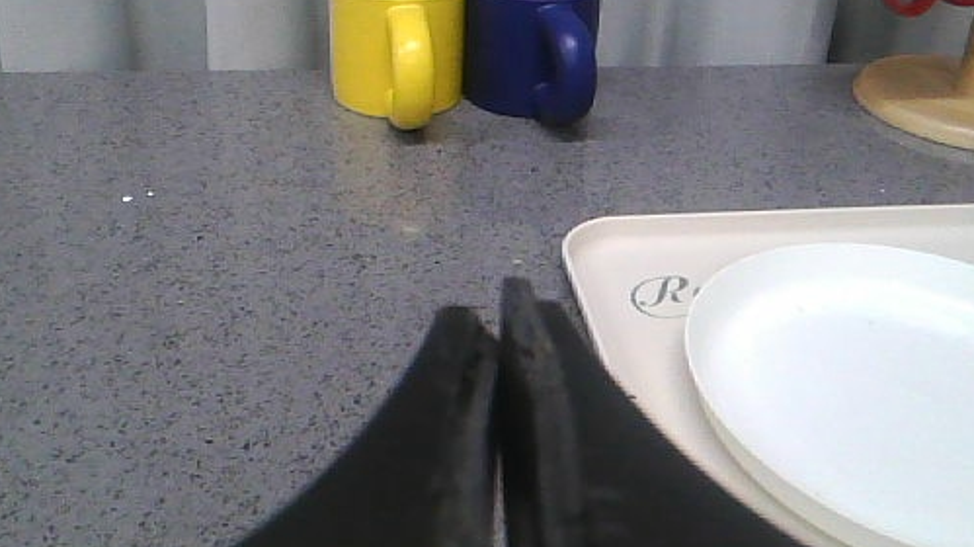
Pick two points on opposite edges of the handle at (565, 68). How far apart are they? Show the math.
True size ≈ 7.4 cm
Edge pixels: (563, 124), (569, 5)
Size in the image = √((569 - 563)² + (124 - 5)²) = 119 px
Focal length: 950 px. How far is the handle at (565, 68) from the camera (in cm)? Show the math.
Depth = focal length · true size / size in the image = 950 · 7.4 / 119 = 59.1 cm
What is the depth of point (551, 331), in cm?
10.8
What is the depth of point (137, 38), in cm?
68.7
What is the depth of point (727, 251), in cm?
48.5
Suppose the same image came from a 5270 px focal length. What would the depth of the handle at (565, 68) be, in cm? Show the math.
Depth = focal length · true size / size in the image = 5270 · 7.4 / 119 = 327.7 cm
